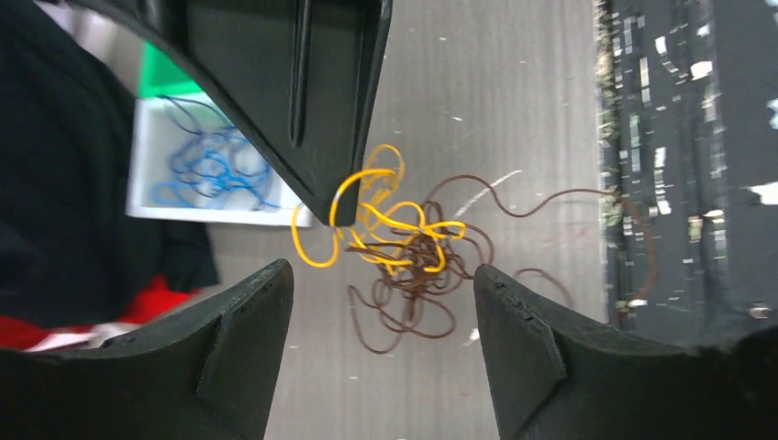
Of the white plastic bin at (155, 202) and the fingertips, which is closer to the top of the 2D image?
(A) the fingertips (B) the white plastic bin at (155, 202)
B
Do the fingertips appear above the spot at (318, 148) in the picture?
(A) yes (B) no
B
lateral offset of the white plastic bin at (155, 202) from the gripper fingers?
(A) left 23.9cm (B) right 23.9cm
A
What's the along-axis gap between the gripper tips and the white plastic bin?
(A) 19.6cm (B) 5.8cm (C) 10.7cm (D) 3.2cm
A
